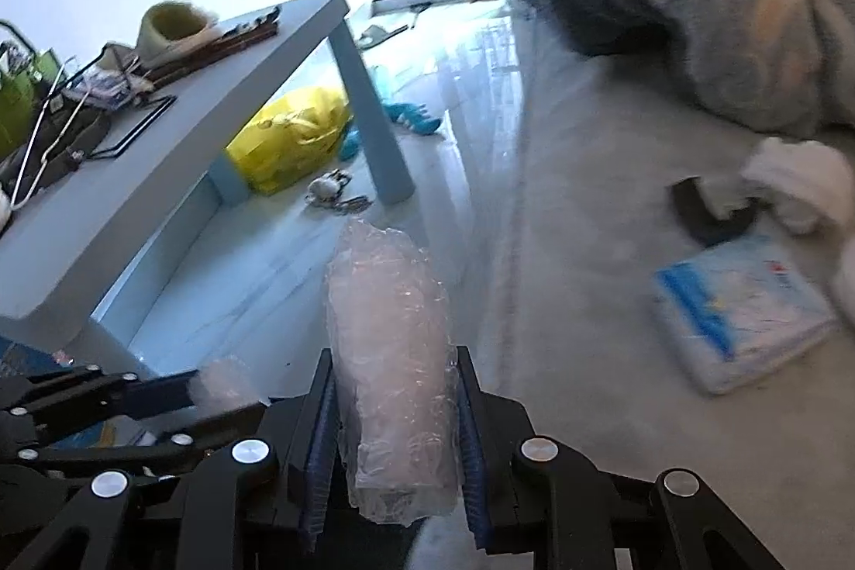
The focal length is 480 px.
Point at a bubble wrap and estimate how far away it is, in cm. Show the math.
Position in the image: (393, 352)
Edges: (337, 376), (453, 364)
Apparent size = √((453 − 337)² + (376 − 364)²) = 117 px
Real size ≈ 2.6 cm
Distance = focal length × real size ÷ apparent size = 480 × 2.6 ÷ 117 = 10.7 cm
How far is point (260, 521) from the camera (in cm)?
6.3
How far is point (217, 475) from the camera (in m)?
0.069
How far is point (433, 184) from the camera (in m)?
1.024
